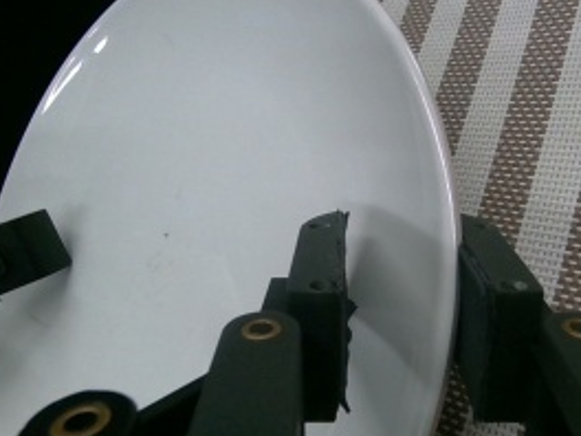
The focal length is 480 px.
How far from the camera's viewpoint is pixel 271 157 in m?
0.147

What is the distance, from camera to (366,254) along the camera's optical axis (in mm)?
98

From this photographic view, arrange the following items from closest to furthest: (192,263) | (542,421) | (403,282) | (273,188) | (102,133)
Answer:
(542,421) < (403,282) < (273,188) < (192,263) < (102,133)

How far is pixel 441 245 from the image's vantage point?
0.270ft

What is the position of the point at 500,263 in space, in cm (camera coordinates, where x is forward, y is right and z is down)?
(7.3, 3.4, 0.7)

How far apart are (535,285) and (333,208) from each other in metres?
0.056

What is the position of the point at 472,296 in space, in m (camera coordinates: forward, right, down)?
(0.073, 0.029, 0.013)

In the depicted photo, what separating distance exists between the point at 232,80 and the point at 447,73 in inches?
2.84

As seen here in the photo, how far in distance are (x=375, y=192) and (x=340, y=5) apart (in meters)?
0.046

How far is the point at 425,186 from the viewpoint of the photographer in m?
0.086

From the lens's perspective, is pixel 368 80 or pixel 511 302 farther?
pixel 368 80

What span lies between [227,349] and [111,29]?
0.565 ft

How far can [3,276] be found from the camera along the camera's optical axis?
0.179 meters

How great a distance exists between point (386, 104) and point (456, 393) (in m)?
0.064

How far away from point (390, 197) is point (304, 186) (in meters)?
0.038

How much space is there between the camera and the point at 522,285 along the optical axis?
67mm

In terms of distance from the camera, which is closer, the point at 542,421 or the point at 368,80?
the point at 542,421

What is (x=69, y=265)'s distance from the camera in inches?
7.80

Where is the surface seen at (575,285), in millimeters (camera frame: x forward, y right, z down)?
(97, 62, 15)

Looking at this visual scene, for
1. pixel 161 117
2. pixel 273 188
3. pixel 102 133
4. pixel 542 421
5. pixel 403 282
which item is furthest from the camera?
pixel 102 133

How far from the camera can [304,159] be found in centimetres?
13.1

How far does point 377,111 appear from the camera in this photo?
0.099 m

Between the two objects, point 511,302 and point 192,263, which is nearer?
point 511,302
